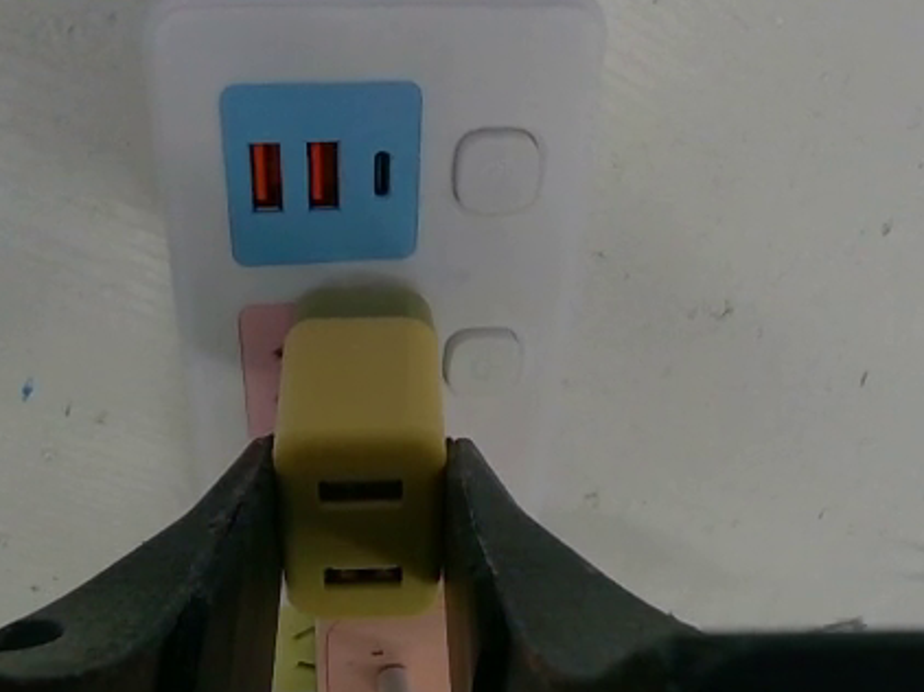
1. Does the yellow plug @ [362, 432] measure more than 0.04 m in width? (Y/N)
N
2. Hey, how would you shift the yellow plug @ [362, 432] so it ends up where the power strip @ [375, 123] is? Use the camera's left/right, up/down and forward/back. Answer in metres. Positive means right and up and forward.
(+0.002, +0.049, +0.010)
